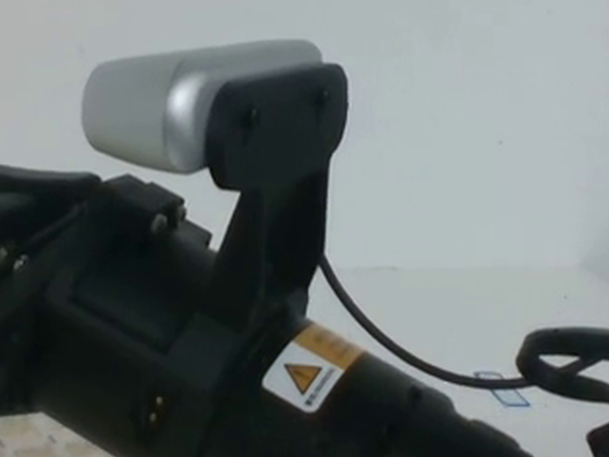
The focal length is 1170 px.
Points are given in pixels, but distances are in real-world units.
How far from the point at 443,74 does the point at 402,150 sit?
0.05 meters

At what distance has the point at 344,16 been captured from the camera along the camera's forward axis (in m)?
0.60

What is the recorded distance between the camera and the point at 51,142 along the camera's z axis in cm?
54.4

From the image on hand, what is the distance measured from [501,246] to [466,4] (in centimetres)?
16.8

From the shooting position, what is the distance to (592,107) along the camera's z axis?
72.0 cm

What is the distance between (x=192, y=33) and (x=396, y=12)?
116 mm

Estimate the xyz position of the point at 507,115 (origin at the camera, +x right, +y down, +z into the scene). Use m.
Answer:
(0.117, -0.065, 0.685)

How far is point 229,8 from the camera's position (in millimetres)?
560

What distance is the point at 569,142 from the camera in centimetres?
72.3

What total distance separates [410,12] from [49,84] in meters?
0.20

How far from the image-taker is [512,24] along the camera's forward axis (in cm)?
65.5

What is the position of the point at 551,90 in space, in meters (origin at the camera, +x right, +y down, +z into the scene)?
(0.144, -0.081, 0.695)

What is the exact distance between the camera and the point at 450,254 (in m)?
0.71

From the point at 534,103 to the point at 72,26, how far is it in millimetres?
292

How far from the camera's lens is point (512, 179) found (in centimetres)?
71.0

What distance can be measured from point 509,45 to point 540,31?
0.072 ft

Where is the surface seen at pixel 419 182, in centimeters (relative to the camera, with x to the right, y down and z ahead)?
(6.6, -2.6, 67.2)

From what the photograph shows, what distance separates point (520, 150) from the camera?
2.307ft
